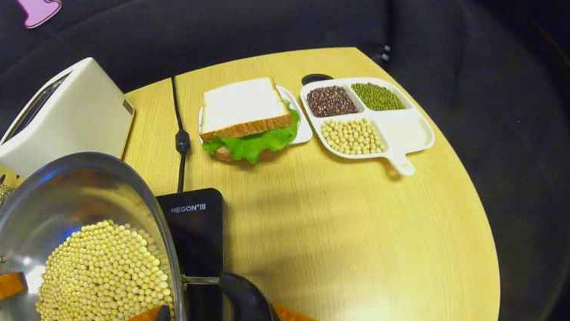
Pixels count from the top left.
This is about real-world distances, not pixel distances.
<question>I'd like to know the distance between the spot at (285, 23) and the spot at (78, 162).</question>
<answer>~59.2 cm</answer>
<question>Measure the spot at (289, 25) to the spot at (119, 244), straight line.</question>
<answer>Estimated: 64.4 cm.</answer>
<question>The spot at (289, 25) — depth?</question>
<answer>Roughly 55.2 cm from the viewpoint.</answer>
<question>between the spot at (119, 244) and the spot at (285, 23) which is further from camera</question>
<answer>It's the spot at (285, 23).</answer>
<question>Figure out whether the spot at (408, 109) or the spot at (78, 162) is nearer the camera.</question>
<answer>The spot at (78, 162) is nearer the lens.</answer>
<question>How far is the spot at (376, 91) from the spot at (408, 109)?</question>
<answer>Best guess: 5.8 cm.</answer>
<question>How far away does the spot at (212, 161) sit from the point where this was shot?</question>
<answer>That's 29.3 cm.</answer>
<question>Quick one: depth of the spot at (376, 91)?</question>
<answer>It's 33.4 cm away.</answer>
